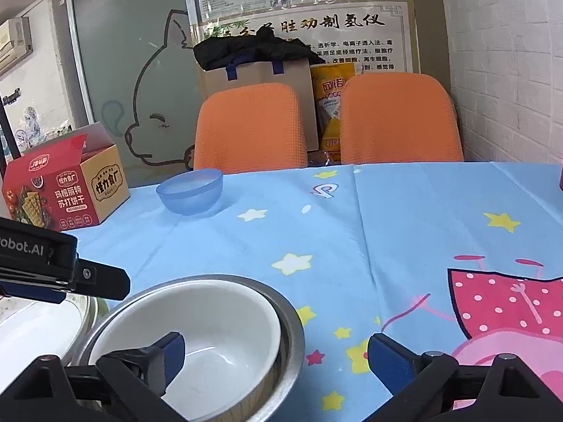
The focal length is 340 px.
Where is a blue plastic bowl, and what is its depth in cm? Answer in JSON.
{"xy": [190, 192], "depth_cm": 42.2}
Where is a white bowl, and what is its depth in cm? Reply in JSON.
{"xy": [216, 320], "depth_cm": 20.4}
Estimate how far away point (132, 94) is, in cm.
146.0
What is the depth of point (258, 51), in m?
1.081
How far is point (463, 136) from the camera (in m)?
1.121
